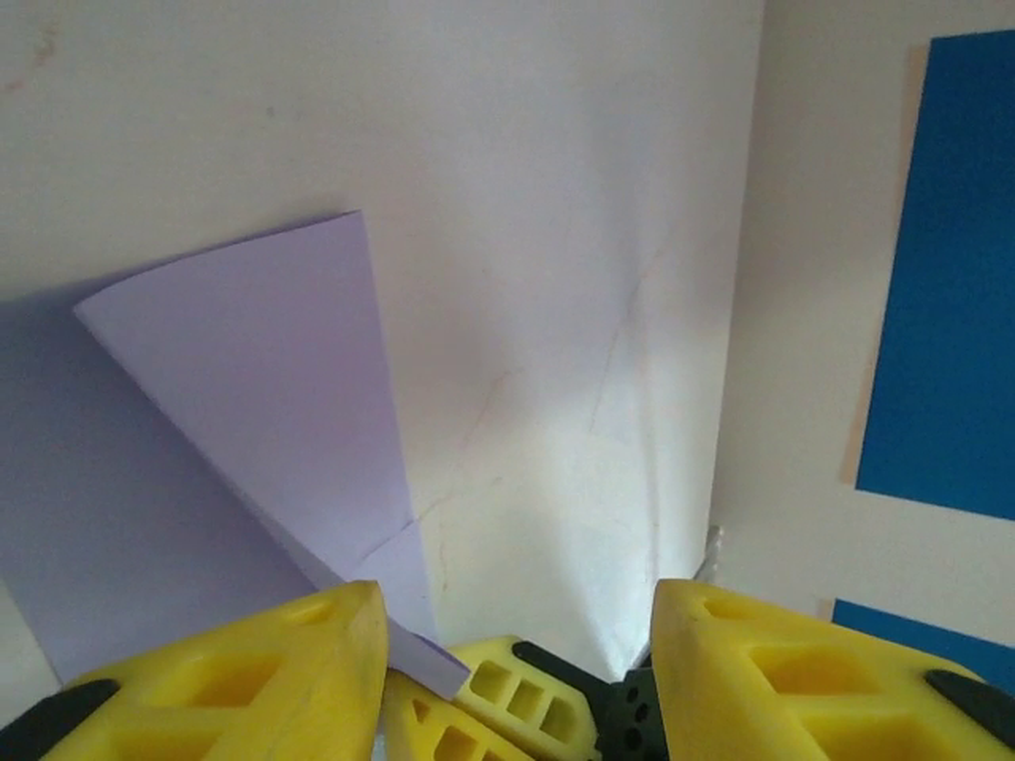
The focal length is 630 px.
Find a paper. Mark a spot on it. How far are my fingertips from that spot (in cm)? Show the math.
Where the fingertips would meet: pixel (518, 611), depth ≈ 9.4 cm
Paper: pixel (939, 436), depth ≈ 57.7 cm
Forward = object depth - fingertip depth = 57.7 - 9.4 = 48.3 cm
Right of the fingertips ≈ 40.1 cm
Down from the fingertips ≈ 1.9 cm
Straight-line distance = sqrt(forward^2 + right^2 + down^2) = sqrt(48.3^2 + 40.1^2 + 1.9^2) = 62.8 cm
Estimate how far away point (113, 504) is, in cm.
12.2
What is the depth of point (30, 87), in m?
0.101
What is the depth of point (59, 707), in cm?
6.1
